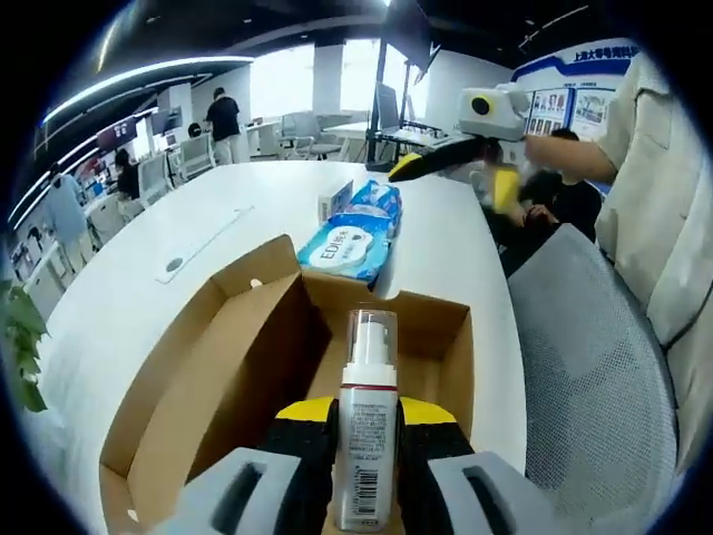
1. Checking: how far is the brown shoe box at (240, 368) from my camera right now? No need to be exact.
135 mm.
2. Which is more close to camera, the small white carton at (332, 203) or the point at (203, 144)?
The small white carton at (332, 203).
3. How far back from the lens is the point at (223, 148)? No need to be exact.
2296 mm.
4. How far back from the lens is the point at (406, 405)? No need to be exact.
99 mm.
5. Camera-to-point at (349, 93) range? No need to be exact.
3047 mm.
